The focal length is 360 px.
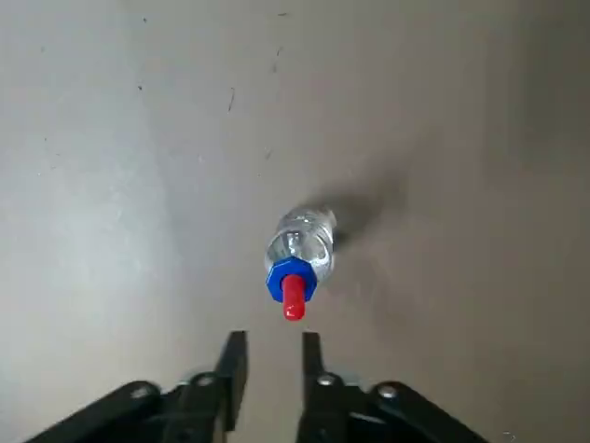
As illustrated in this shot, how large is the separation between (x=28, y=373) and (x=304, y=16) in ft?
1.715

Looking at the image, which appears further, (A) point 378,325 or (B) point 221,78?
(A) point 378,325

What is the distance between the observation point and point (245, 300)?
38.5 cm

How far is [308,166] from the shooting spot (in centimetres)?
33.3

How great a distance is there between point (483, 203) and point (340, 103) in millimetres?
158

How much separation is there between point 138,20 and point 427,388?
46.4 cm

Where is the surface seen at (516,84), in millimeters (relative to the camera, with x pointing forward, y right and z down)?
(293, 181, -112)

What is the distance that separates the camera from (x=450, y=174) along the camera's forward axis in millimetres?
321

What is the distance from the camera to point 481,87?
11.67 inches

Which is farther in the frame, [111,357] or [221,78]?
[111,357]

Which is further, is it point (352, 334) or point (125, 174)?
point (352, 334)

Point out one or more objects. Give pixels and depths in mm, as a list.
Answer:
- dropper bottle (301, 248): 281 mm

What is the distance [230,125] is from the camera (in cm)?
32.8

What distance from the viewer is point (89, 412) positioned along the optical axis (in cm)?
9.4

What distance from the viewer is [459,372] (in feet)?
1.266

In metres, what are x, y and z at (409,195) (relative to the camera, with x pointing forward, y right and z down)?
(0.331, 0.105, -0.024)

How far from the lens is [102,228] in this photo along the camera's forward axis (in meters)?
0.375

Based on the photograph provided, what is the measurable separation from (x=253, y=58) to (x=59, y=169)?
225 millimetres
